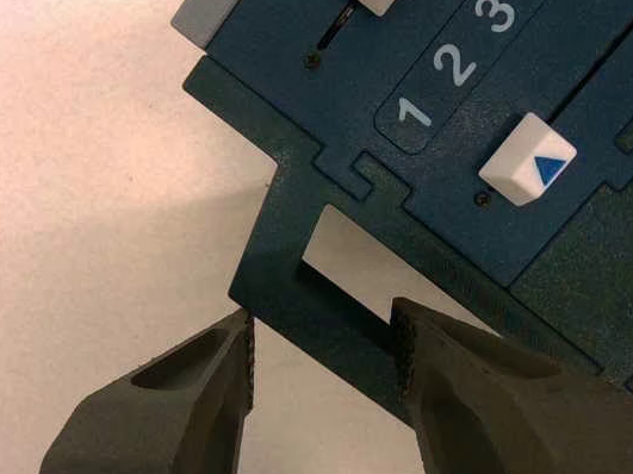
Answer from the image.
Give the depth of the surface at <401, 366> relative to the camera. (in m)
Approximately 0.136 m

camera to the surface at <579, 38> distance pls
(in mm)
Approximately 126 mm

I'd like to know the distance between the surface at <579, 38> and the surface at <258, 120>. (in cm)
Approximately 8.0 cm

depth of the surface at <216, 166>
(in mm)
Approximately 199 mm

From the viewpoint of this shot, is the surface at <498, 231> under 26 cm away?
Yes

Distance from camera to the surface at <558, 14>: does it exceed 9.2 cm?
Yes

